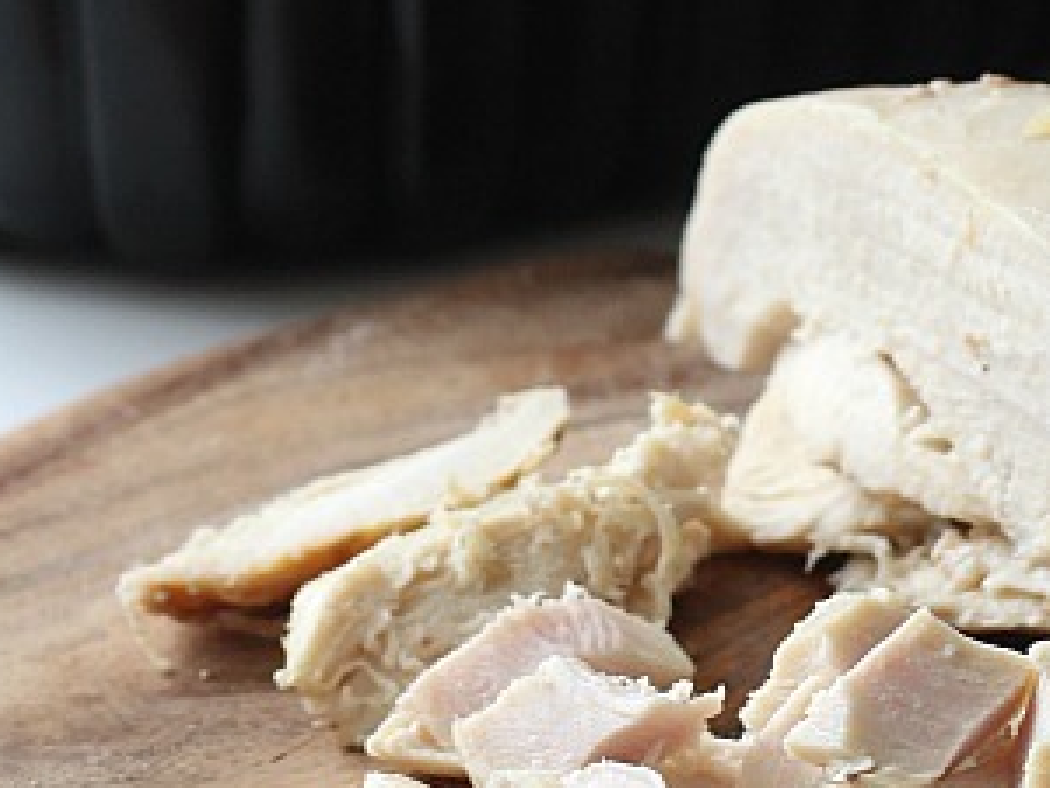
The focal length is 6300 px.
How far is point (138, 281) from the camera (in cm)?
92.6
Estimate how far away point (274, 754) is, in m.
0.775
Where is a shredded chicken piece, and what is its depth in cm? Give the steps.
Position in the image: (344, 513)
Edges: (127, 607), (568, 415)
Size in the image = √((568 - 127)² + (607 - 415)²) = 481 px
Actual size ≈ 6.2 cm
Distance = focal length × actual size / size in the image = 6300 × 6.2 / 481 = 81.2 cm
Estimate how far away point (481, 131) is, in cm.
89.5
